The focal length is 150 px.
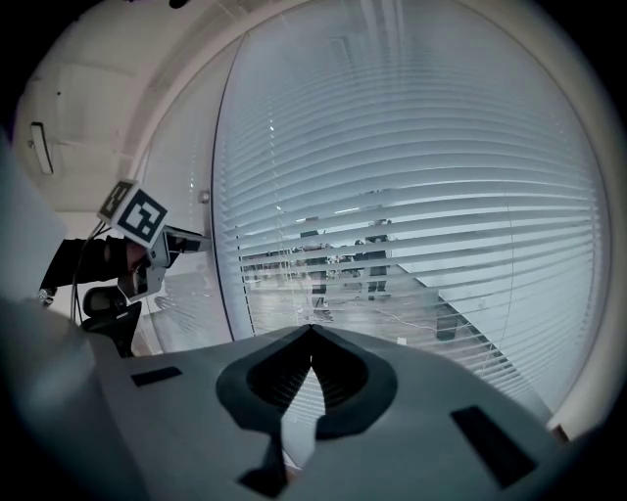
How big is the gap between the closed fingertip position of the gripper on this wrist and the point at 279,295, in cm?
15.1

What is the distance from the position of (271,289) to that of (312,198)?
0.550 feet

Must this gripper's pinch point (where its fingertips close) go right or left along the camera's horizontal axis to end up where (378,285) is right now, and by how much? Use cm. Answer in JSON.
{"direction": "right", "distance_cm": 9.5}

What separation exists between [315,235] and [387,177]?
130 mm

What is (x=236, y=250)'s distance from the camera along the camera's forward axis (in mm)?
277

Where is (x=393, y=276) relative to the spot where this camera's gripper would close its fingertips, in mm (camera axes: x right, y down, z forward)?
(112, -19, 73)

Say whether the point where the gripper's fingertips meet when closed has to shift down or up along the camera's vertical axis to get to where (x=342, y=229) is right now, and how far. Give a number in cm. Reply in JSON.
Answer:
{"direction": "up", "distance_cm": 8.3}

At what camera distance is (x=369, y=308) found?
0.638ft

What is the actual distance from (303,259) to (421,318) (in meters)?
0.194

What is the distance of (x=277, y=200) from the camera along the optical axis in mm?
238

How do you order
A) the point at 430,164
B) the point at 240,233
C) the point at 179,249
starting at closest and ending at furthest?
the point at 430,164, the point at 179,249, the point at 240,233

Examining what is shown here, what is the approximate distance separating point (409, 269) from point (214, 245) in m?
0.362

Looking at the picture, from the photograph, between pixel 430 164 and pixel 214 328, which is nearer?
pixel 430 164

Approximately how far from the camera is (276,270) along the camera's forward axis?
9.66 inches

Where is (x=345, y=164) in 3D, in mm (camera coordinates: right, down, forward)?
(47, -125, 195)

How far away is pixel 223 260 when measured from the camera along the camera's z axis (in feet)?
0.949

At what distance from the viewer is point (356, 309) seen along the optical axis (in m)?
0.201

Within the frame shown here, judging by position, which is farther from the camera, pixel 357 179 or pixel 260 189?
pixel 260 189

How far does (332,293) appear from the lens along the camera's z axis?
212 millimetres

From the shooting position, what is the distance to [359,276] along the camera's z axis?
0.197 metres

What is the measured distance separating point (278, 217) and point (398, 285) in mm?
207

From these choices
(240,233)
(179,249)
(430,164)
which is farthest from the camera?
(240,233)

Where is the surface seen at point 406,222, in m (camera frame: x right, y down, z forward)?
(0.120, -0.037, 0.172)

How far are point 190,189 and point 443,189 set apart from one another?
1.728 ft

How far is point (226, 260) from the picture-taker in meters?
0.287

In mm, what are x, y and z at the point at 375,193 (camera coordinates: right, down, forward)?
(84, -78, 183)

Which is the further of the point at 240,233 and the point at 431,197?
the point at 240,233
